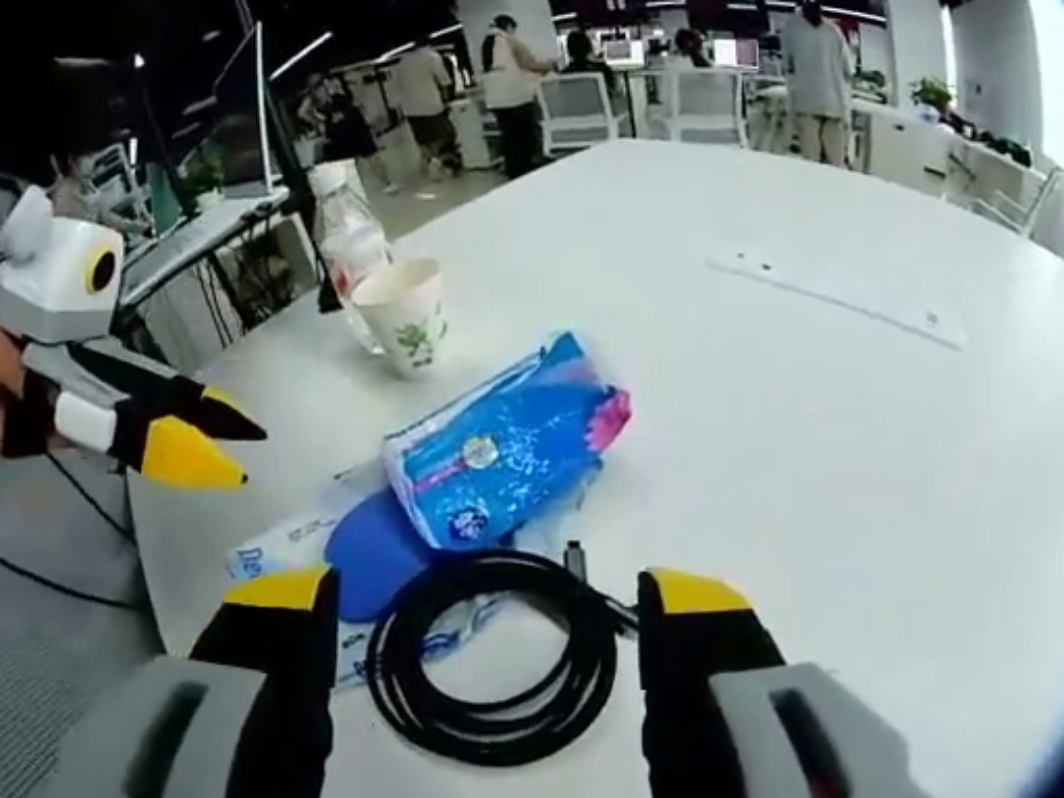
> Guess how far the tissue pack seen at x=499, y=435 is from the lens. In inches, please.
9.6 in.
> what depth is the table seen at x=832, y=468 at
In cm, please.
19.6 cm.
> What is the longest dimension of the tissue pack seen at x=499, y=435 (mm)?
133 mm.
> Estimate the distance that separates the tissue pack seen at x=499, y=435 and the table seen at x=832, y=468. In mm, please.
209 mm.
